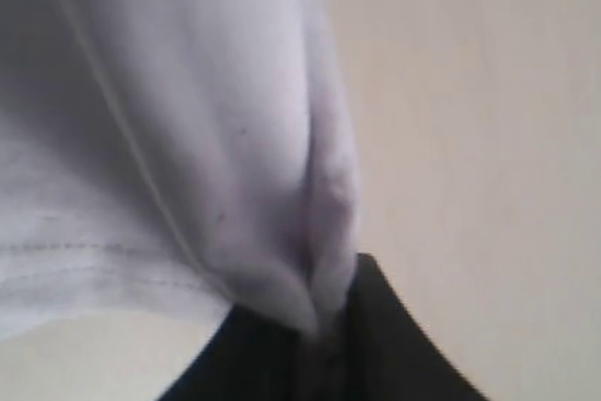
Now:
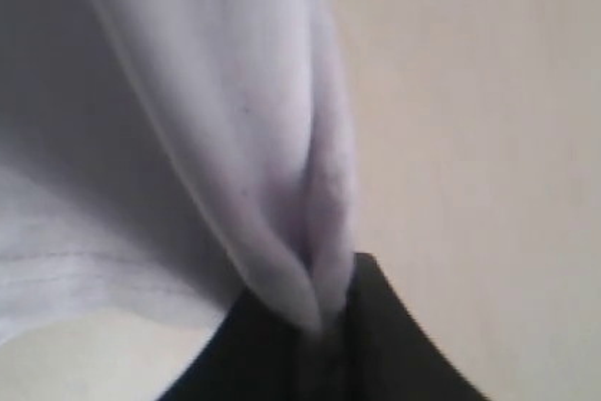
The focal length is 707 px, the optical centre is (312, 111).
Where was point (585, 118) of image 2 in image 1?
[521, 161]
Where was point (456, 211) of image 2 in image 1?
[407, 238]
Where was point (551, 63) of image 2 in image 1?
[488, 113]
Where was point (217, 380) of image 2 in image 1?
on the gripper
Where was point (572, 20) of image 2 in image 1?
[506, 77]
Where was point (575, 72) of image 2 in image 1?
[510, 121]
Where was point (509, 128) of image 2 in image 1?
[453, 167]
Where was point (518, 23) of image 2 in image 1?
[457, 79]
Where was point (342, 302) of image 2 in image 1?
on the gripper
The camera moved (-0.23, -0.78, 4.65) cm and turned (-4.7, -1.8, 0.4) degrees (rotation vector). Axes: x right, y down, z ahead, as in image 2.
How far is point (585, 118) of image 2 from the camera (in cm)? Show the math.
Match in image 1: (521, 161)
Lens distortion: small
Without the rotation = (521, 161) rotated by (4.7, 1.8, -0.4) degrees = (545, 102)
Shift in x = 545 − 585 = -40 px
Pixels from centre = 545 − 312 = 233 px
Depth = (focal length × move right − pixels from centre × move ahead) ÷ shift = (707 × (-0.23) − 233 × 4.65) ÷ (-40) = (-162.61 − 1083.45) ÷ (-40) = -1246.06 ÷ (-40) = 31.2 cm
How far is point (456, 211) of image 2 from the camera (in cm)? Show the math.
Match in image 1: (407, 238)
Lens distortion: small
Without the rotation = (407, 238) rotated by (4.7, 1.8, -0.4) degrees = (429, 179)
Shift in y = 179 − 211 = -32 px
Pixels from centre = 179 − 111 = 68 px
Depth = (focal length × move down − pixels from centre × move ahead) ÷ shift = (707 × (-0.78) − 68 × 4.65) ÷ (-32) = (-551.46 − 316.2) ÷ (-32) = -867.66 ÷ (-32) = 27.1 cm
